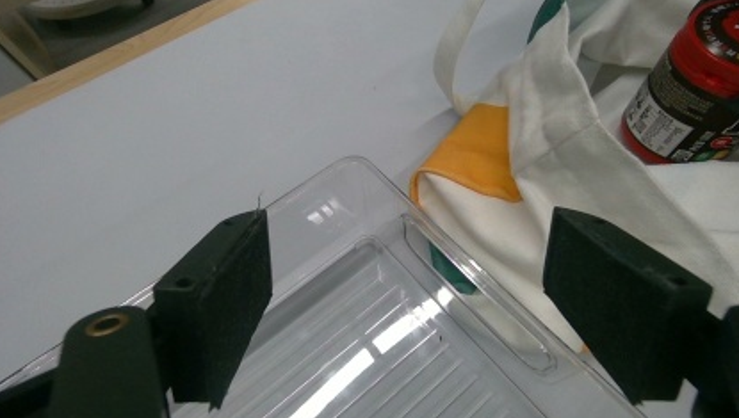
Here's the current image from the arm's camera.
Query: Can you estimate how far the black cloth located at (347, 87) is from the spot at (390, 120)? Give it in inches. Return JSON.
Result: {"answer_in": null}
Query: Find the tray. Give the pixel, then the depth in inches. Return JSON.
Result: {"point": [365, 351], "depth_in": 8.1}
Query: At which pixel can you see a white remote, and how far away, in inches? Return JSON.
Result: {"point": null, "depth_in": null}
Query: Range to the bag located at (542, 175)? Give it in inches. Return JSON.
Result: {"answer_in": 7.0}
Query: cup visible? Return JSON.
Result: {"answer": false}
